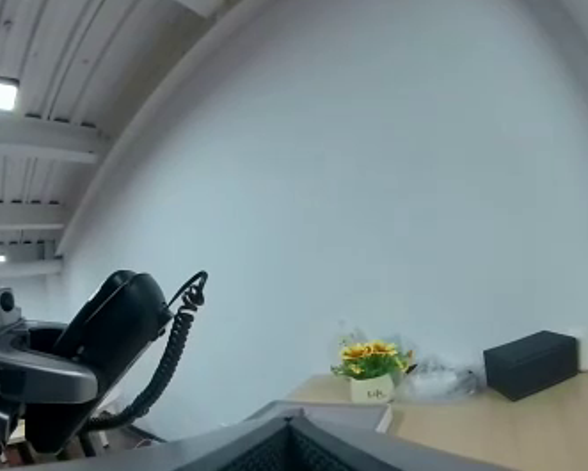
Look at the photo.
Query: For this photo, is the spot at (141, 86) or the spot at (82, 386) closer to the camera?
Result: Looks like the spot at (82, 386).
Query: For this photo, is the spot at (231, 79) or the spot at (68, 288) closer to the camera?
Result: Looks like the spot at (231, 79).
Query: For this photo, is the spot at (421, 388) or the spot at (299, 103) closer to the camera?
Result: Looks like the spot at (421, 388).
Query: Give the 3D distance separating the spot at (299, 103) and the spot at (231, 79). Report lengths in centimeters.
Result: I'd say 47cm.
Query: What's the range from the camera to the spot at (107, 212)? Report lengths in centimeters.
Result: About 205cm from the camera.
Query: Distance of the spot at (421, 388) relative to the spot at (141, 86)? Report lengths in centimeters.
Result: Roughly 232cm in a straight line.
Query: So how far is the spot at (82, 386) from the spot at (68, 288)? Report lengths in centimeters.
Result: Somewhere around 392cm.
